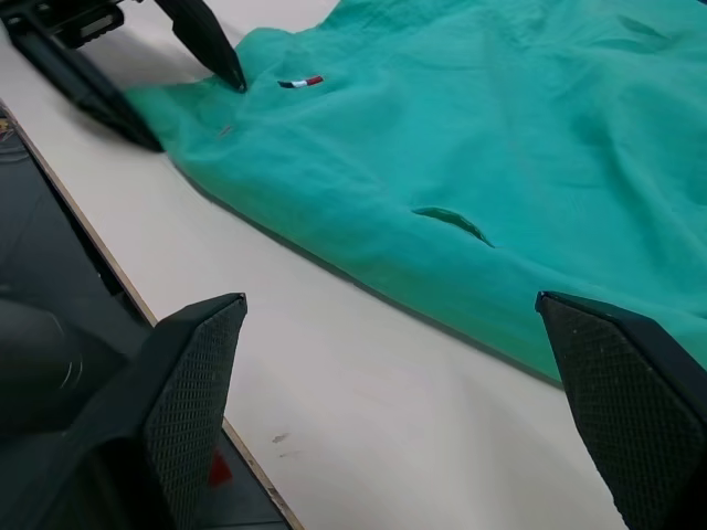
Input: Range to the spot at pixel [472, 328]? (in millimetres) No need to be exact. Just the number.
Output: 160
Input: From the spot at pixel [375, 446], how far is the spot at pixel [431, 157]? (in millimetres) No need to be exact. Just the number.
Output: 134
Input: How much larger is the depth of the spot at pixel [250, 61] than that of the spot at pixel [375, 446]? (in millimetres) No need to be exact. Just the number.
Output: 116
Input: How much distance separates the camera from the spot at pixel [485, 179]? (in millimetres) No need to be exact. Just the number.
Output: 205
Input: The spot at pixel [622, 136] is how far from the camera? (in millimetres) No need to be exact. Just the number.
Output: 215
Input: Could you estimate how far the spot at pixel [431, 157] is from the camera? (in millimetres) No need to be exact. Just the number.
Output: 210
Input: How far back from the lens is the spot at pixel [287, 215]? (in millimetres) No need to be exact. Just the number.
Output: 186
